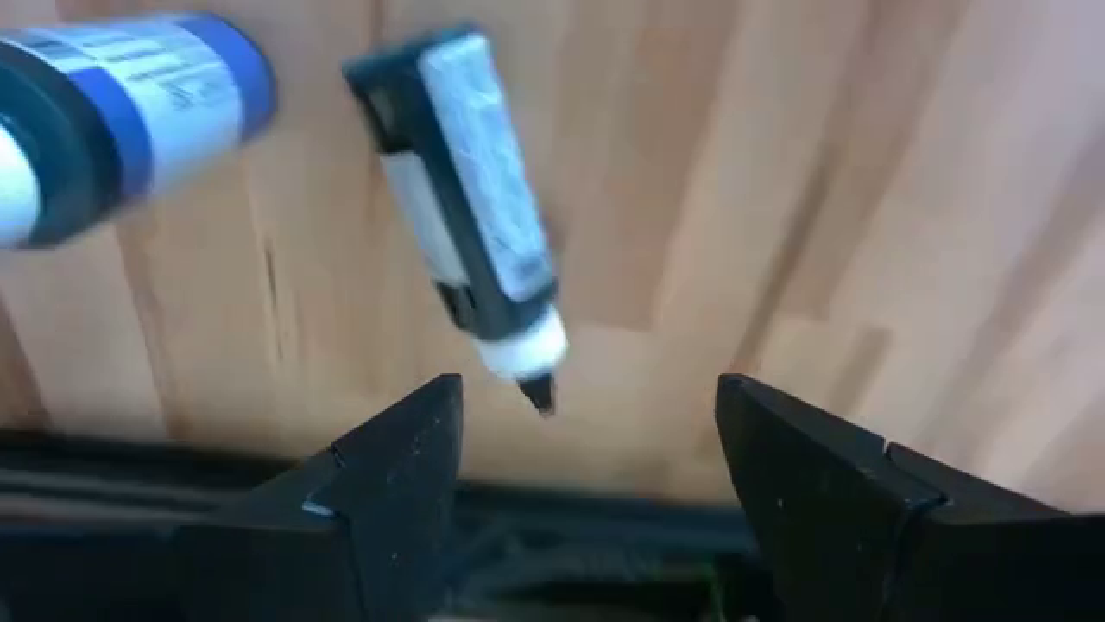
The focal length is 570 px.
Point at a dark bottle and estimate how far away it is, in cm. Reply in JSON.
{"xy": [461, 206], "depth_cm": 13.9}
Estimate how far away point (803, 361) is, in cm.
20.4
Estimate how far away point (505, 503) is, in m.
0.23
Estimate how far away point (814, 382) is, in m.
0.21
